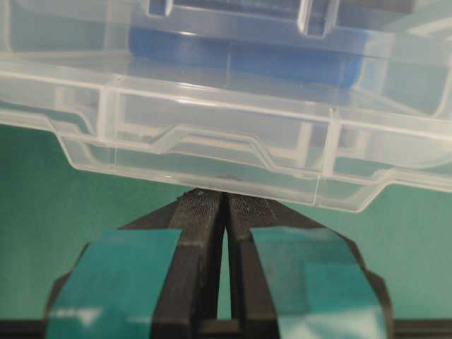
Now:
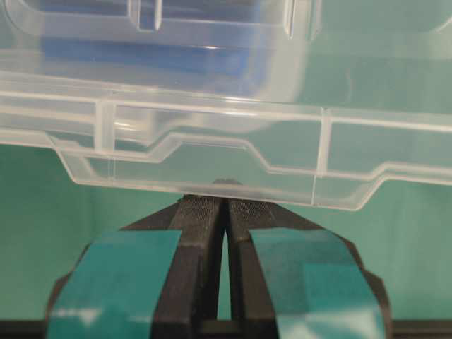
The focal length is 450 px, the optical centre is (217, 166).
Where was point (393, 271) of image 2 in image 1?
out of view
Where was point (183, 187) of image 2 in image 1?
moved
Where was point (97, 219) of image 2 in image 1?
hidden
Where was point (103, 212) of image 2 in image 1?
hidden
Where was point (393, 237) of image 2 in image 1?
out of view
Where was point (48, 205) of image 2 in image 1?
[125, 204]
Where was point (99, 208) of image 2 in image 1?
hidden
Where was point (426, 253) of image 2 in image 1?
out of view
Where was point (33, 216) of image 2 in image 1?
[109, 215]
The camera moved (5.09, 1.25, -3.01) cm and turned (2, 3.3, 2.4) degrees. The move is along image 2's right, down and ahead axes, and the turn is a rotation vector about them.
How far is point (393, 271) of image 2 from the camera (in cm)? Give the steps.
Same point in image 1: out of view, so can't triangulate
Depth ≈ 37.1 cm
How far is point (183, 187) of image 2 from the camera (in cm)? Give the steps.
Same point in image 1: it moved, so can't triangulate
Depth ≈ 12.6 cm
